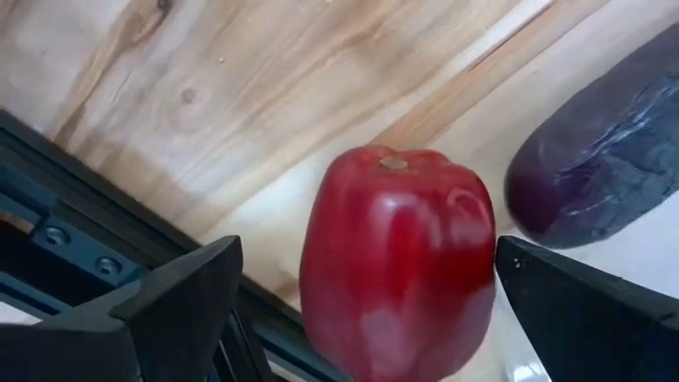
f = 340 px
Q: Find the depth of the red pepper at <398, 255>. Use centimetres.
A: 9.9 cm
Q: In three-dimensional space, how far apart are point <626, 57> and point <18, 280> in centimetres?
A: 25.2 cm
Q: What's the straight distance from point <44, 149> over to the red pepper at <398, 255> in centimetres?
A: 13.9 cm
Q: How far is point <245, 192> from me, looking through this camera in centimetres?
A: 15.1 cm
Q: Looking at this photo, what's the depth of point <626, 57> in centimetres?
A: 11.3 cm
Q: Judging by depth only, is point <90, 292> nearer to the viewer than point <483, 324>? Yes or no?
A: no
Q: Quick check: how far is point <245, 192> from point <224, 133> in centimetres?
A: 2.8 cm
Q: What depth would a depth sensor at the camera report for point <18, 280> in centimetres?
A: 14.8 cm
